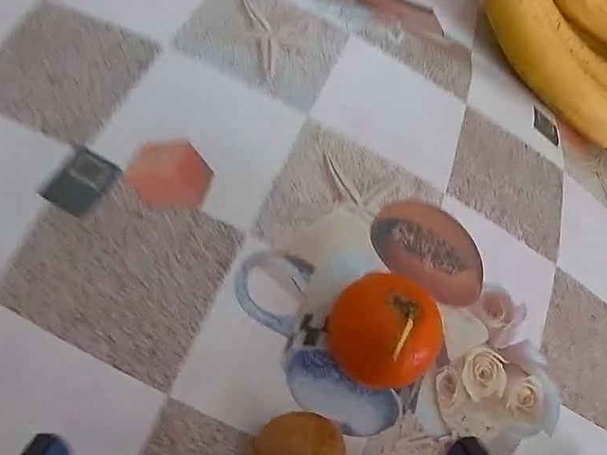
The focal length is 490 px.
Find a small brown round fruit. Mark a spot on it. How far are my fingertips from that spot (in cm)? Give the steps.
Where the fingertips would meet: pixel (252, 426), depth ~ 13.1 cm
Small brown round fruit: pixel (299, 452), depth ~ 12.9 cm
Ahead = object depth - fingertip depth = 12.9 - 13.1 = -0.2 cm
Right of the fingertips ~ 1.3 cm
Down from the fingertips ~ 0.7 cm
Straight-line distance = sqrt(ahead**2 + right**2 + down**2) = sqrt((-0.2)**2 + 1.3**2 + 0.7**2) = 1.5 cm
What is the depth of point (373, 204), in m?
0.183
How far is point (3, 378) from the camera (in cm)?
13.5
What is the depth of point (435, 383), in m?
0.168
